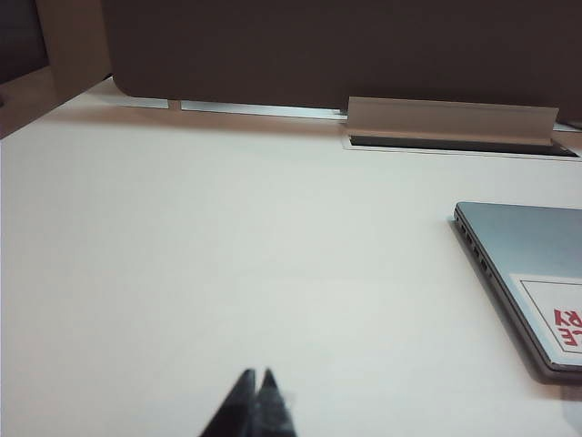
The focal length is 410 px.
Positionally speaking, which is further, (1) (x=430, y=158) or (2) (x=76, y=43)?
(2) (x=76, y=43)

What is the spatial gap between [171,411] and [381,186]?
1.234ft

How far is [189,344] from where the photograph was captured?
29.3 centimetres

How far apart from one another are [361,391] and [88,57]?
2582 mm

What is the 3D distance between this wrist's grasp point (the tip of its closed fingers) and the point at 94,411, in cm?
20.2

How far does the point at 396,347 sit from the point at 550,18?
646mm

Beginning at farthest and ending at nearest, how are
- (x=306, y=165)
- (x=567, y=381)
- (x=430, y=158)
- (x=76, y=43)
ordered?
(x=76, y=43)
(x=430, y=158)
(x=306, y=165)
(x=567, y=381)

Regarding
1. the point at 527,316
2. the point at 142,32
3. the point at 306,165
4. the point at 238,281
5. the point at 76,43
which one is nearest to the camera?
the point at 527,316

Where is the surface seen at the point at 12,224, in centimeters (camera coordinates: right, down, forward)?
(-28.5, 0.5, 41.2)

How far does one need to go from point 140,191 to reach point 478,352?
1.277 feet

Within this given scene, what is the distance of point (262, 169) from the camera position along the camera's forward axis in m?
0.56

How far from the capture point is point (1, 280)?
0.34m

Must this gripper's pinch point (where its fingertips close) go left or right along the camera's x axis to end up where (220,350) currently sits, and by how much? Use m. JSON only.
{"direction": "left", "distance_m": 0.046}

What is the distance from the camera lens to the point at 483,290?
0.36 meters

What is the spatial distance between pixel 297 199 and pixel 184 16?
40.2cm

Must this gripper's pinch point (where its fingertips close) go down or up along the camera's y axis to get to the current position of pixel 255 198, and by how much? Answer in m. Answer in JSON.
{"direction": "up", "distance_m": 0.064}

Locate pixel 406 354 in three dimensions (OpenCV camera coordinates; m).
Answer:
(0.077, 0.096, 0.296)

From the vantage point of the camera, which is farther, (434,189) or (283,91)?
(283,91)

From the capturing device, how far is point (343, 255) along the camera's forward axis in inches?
15.65

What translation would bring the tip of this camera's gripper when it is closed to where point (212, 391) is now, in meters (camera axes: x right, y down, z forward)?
(-0.045, 0.070, 0.167)

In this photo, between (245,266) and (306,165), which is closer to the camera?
(245,266)

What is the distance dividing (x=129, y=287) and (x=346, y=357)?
185 millimetres

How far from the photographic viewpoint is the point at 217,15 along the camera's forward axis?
2.206 ft

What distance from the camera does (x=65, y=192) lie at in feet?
1.56

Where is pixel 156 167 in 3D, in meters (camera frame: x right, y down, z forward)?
(-0.187, -0.068, 0.546)

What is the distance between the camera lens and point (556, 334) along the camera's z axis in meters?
0.29

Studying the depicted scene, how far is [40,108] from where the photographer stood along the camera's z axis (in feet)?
8.40
